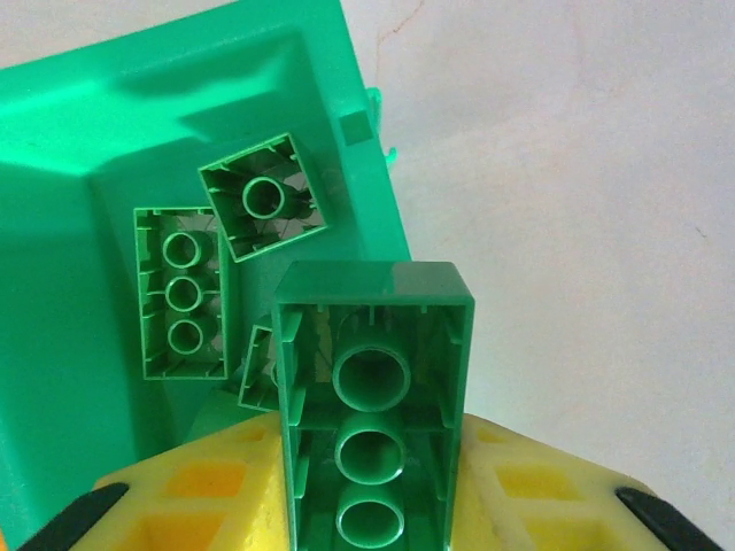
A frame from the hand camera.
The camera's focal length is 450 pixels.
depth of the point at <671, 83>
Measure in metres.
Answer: 0.174 m.
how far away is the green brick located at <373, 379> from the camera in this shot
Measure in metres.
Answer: 0.084 m.
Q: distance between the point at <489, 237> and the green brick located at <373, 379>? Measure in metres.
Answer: 0.116 m.
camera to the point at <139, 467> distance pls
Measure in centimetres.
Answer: 6.9 cm.
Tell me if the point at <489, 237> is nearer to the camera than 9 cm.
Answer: No.
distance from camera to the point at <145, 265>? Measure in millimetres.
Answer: 166 mm.
